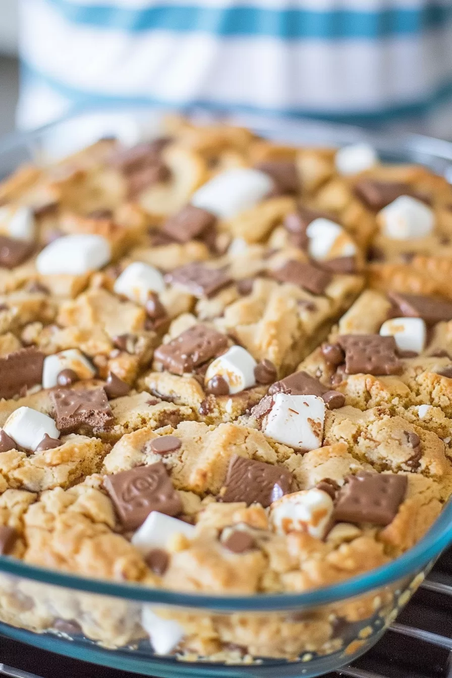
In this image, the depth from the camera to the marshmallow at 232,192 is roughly 17 inches.
